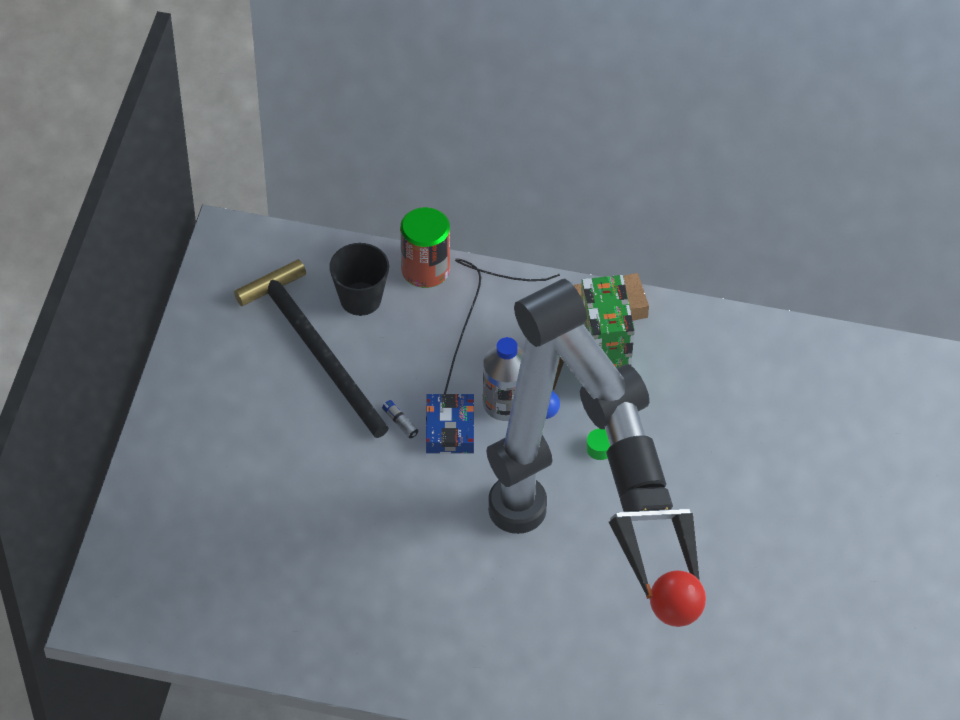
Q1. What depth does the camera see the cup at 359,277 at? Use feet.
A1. 13.7 feet or so.

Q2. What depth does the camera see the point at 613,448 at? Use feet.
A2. 11.9 feet or so.

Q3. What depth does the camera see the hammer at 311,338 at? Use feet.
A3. 13.5 feet or so.

